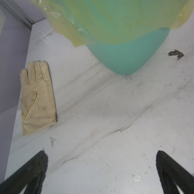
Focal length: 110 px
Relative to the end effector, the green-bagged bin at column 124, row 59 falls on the right.
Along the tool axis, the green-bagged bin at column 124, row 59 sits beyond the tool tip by 15 cm.
